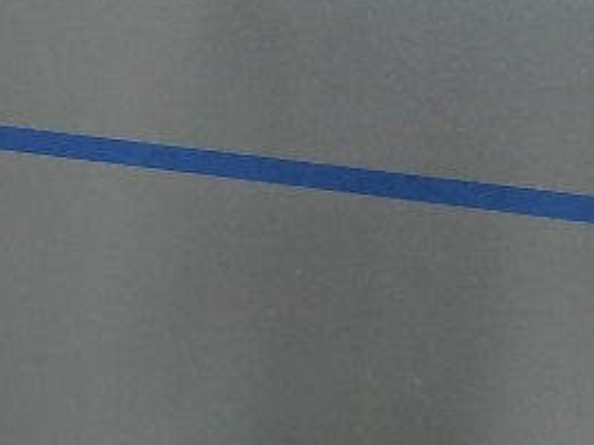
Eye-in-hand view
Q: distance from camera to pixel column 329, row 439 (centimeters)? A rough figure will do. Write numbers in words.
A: Forty centimetres
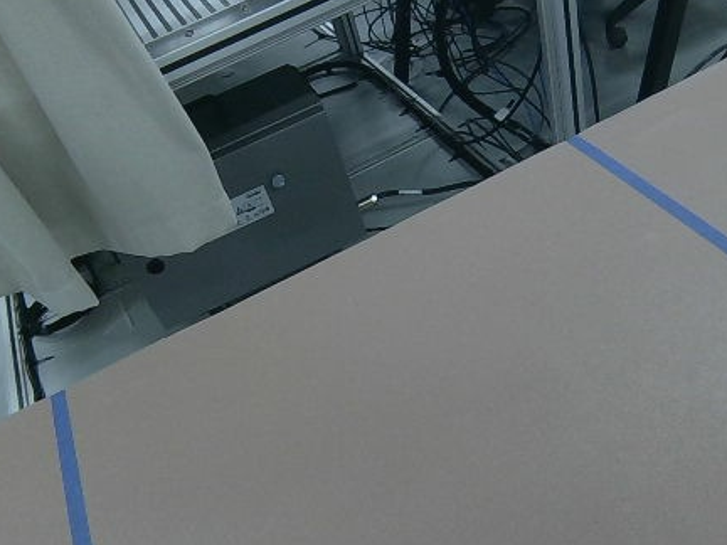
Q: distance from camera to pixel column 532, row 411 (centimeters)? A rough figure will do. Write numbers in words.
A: Forty-one centimetres
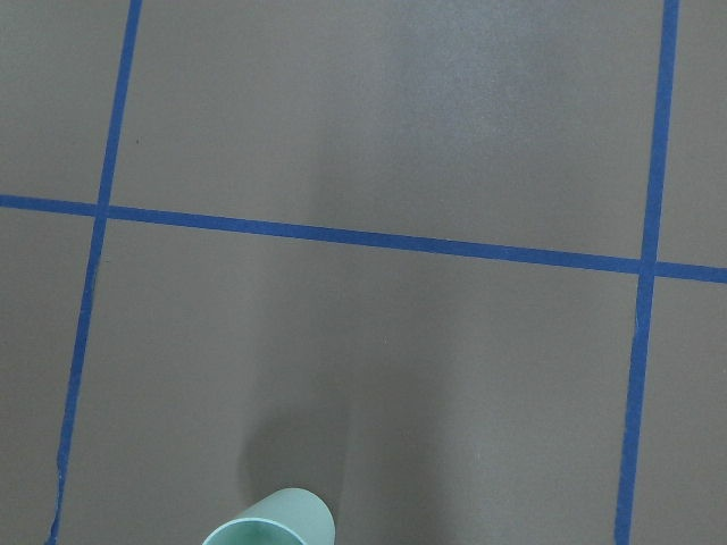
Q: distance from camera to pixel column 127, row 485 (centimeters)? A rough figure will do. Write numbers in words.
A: Thirty-nine centimetres
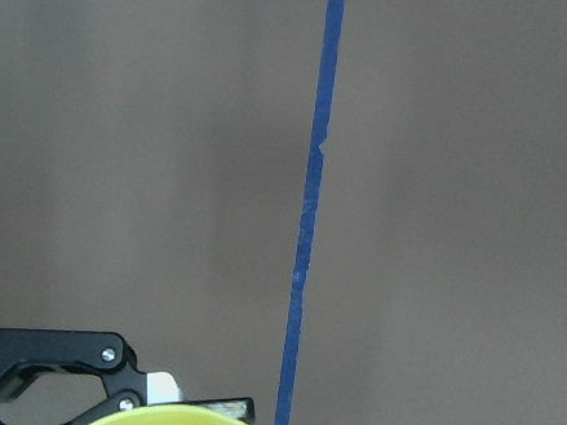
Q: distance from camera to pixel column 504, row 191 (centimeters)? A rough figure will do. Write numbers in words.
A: Thirty-one centimetres
